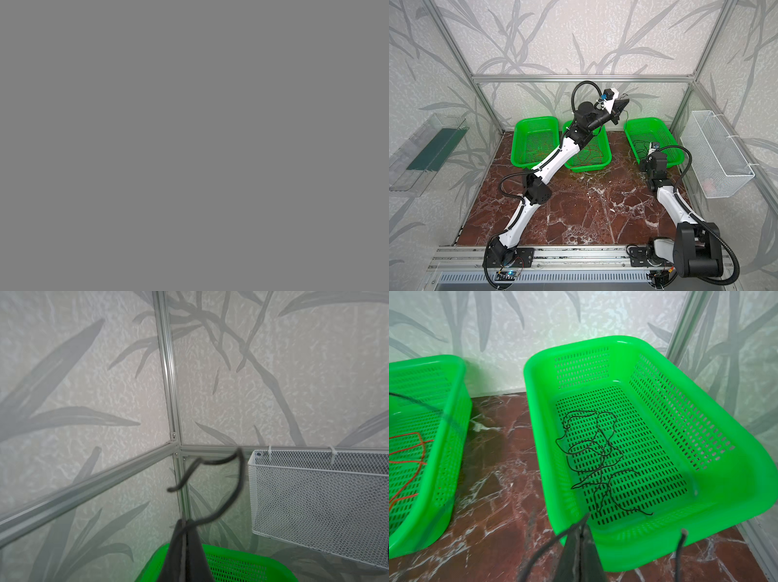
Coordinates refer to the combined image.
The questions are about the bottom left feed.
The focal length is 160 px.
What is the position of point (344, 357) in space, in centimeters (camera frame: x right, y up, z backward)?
(31.9, 15.9, -36.6)

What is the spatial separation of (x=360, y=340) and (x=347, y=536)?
0.371m

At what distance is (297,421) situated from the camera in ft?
1.410

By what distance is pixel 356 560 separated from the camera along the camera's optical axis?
32.7 cm

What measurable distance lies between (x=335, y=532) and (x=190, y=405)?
46.2cm

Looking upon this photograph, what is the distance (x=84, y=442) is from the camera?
33.2 cm

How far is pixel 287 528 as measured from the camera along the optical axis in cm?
38.9

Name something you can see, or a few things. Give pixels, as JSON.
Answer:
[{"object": "thin black cable", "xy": [237, 487]}]

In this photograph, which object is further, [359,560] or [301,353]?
[301,353]

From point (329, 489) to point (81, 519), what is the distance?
0.498m

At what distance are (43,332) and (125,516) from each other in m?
0.405

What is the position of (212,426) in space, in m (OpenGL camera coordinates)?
(0.057, 0.031, -0.535)

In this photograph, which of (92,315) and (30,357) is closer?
(30,357)

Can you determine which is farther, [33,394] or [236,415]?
[236,415]

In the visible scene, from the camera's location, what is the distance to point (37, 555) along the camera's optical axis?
0.265 metres

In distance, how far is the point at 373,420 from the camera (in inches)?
14.43

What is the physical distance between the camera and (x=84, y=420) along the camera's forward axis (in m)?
0.332

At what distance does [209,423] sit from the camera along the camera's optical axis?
53.7 cm
